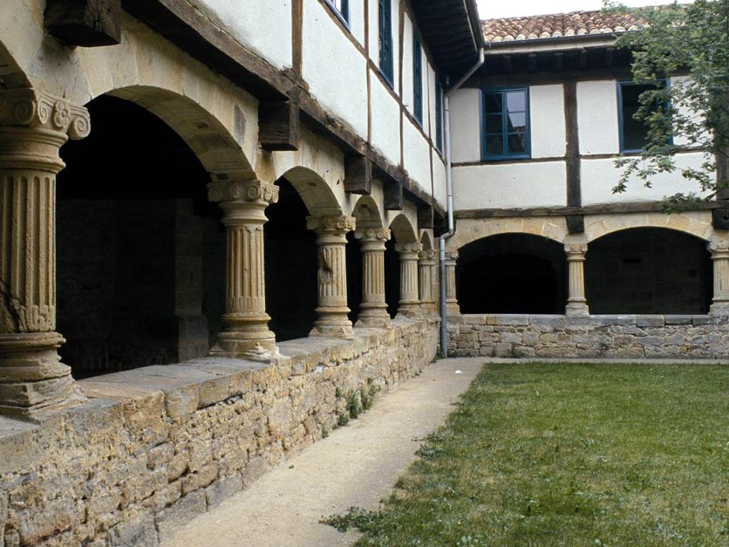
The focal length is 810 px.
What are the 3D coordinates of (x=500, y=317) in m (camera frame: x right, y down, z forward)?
(2.41, 0.78, 14.25)

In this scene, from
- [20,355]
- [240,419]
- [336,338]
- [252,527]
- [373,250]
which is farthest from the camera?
[373,250]

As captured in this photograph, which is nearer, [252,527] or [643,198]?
[252,527]

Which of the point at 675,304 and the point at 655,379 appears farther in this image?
the point at 675,304

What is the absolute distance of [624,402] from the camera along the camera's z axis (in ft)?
27.1

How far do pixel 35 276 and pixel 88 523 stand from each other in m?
1.00

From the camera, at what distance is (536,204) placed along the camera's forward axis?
14.2m

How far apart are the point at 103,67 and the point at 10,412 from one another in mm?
1516

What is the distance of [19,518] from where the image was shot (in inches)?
113

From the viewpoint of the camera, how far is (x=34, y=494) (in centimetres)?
295

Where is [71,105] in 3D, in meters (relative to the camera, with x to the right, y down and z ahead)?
(-1.19, -0.68, 3.26)

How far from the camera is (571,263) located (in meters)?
14.1

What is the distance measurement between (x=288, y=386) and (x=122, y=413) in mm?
2227

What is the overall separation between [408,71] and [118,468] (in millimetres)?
7859

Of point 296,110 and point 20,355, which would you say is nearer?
point 20,355

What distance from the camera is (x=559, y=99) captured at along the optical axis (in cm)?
1408

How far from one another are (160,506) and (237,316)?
1831 mm

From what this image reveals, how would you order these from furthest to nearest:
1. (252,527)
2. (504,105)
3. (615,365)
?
(504,105) > (615,365) > (252,527)

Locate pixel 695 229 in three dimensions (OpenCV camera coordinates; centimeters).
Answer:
(562, -74, 1359)

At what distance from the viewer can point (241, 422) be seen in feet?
16.0

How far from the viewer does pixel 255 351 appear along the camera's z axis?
5459mm

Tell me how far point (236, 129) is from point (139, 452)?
7.06 ft

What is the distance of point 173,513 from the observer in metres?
4.02
